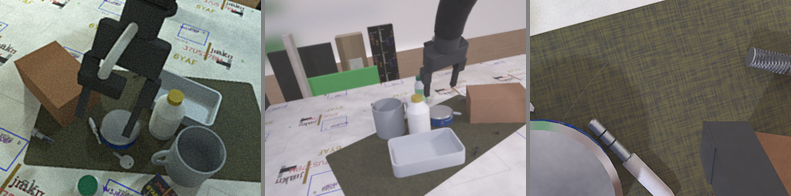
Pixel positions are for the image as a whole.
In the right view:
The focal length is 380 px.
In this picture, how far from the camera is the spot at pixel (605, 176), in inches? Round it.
7 in
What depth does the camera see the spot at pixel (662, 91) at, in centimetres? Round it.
22 cm
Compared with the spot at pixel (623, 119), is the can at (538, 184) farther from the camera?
No
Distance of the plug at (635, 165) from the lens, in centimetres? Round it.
21 cm
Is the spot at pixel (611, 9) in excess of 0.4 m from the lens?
No
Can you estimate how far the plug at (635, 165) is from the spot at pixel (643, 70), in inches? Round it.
2 in
